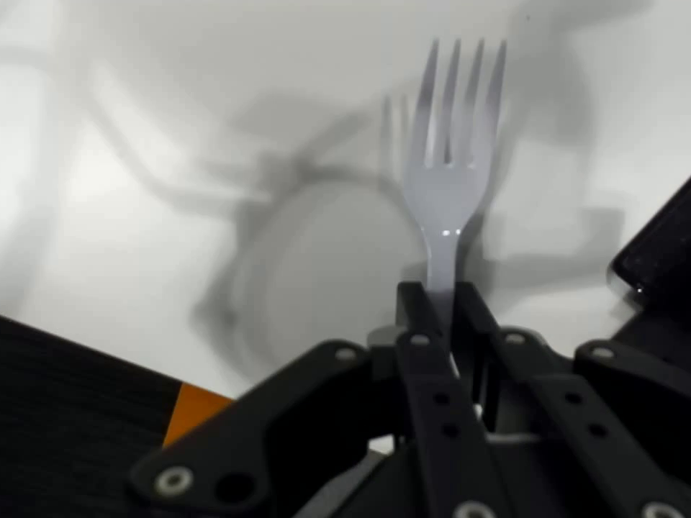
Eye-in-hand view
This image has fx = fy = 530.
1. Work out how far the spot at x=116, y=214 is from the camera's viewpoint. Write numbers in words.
one hundred seventy-eight millimetres
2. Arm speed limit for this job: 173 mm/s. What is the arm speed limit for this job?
173 mm/s
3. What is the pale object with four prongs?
It is a fork.
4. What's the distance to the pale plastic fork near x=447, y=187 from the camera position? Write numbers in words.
one hundred seventy-one millimetres
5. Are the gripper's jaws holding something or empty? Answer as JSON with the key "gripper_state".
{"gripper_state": "holding something"}
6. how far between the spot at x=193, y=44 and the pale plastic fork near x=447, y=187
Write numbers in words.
ninety millimetres
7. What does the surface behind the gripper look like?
It is a plain white surface with soft grey shadows across it.
